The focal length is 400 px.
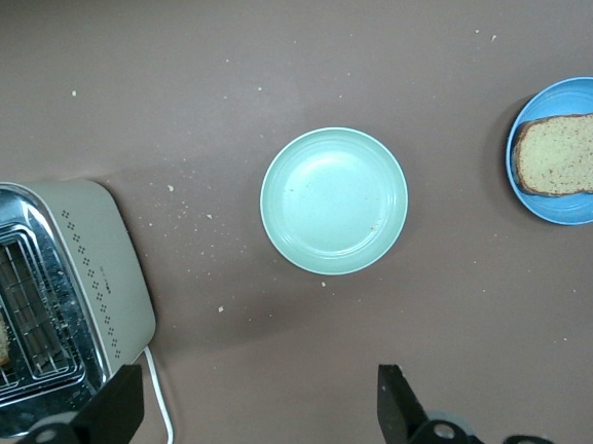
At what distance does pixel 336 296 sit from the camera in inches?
22.59

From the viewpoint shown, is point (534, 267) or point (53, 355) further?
point (534, 267)

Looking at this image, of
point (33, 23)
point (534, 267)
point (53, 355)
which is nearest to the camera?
point (53, 355)

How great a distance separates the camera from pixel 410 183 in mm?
558

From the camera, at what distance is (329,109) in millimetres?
540

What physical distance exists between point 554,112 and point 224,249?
0.49m

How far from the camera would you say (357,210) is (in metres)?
0.55

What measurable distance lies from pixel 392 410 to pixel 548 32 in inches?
23.81

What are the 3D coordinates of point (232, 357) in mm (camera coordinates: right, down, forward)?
(-93, 197, 578)

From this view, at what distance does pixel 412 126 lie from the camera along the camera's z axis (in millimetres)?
548

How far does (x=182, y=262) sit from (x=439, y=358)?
402 mm

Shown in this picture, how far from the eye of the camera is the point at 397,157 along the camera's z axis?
55.3cm

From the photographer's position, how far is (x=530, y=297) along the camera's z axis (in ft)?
1.93

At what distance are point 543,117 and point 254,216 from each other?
41.6 centimetres

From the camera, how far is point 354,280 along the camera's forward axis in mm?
572

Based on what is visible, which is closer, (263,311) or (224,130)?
(224,130)

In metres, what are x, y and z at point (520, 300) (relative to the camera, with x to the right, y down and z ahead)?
(0.329, 0.115, 0.588)

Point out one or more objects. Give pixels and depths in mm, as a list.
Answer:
- slice (566,155): 536 mm
- plate (571,202): 561 mm
